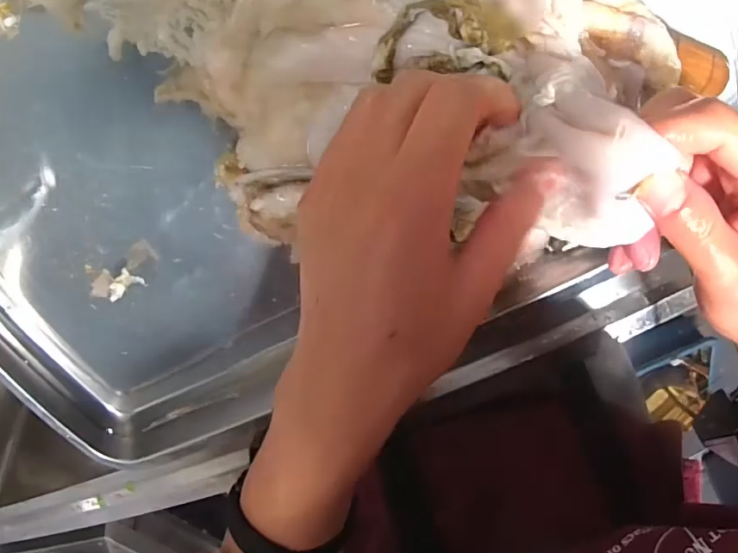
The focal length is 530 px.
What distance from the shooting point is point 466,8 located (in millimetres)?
203

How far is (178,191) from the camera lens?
0.281 m

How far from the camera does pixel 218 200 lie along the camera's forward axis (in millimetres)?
289

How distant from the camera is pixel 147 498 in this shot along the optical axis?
498 millimetres

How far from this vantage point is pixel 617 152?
151mm

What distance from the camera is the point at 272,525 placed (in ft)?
0.754

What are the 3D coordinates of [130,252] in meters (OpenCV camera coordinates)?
(-0.149, -0.012, 0.306)

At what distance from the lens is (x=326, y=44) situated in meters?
0.222

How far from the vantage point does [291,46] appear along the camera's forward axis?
0.223 meters

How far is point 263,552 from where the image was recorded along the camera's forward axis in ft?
0.786

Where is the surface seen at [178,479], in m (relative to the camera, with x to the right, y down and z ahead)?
(-0.191, 0.195, 0.467)

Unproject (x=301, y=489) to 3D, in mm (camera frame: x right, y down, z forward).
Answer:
(-31, 89, 211)
